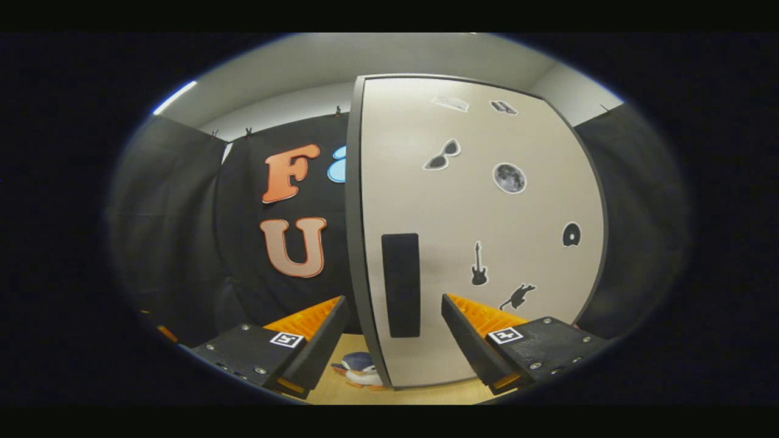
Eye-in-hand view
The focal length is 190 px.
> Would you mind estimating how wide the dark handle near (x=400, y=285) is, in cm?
Approximately 3.8 cm
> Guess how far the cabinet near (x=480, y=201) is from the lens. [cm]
Approximately 20.5 cm
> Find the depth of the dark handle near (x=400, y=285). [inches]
Approximately 7.8 in
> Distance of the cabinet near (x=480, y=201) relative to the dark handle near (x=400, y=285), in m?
Approximately 0.140 m
